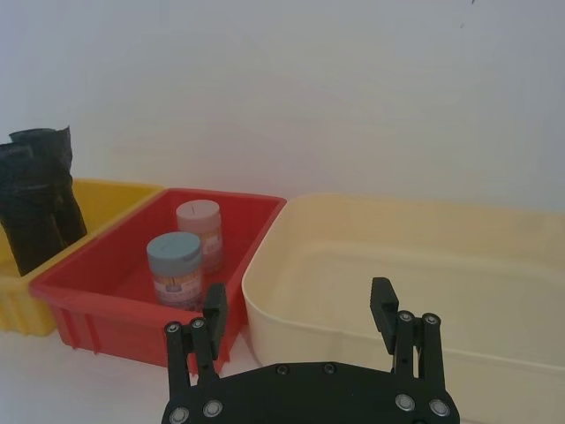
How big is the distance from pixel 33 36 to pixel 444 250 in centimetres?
63.9

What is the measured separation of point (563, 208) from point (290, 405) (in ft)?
1.53

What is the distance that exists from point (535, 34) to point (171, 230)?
0.47 metres

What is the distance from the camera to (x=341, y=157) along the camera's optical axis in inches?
18.29

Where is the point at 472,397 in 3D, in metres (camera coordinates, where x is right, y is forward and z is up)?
(0.128, 0.229, -0.123)

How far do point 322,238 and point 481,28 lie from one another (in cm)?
28.8

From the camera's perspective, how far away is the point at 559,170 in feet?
1.30

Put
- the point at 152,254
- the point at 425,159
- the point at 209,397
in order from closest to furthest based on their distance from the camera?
1. the point at 209,397
2. the point at 152,254
3. the point at 425,159

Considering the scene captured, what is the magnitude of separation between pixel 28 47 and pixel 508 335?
0.71m

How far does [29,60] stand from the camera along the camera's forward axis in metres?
0.52

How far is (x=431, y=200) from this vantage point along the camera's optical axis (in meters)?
0.41

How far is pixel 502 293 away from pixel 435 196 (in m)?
0.14

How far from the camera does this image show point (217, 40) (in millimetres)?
433

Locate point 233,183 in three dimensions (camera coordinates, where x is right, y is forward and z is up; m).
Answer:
(-0.071, 0.527, 0.044)

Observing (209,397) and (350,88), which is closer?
(209,397)

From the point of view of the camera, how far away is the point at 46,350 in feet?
1.04

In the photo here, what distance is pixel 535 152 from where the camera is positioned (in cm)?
39.5

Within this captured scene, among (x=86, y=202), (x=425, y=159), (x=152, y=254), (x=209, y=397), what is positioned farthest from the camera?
(x=86, y=202)

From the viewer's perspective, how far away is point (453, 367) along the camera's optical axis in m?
0.22

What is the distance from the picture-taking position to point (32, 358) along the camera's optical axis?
0.31 metres

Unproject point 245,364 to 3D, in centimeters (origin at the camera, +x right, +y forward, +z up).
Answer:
(-3.0, 30.3, -13.3)

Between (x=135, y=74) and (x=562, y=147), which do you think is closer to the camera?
(x=562, y=147)

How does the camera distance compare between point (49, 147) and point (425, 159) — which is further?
point (425, 159)
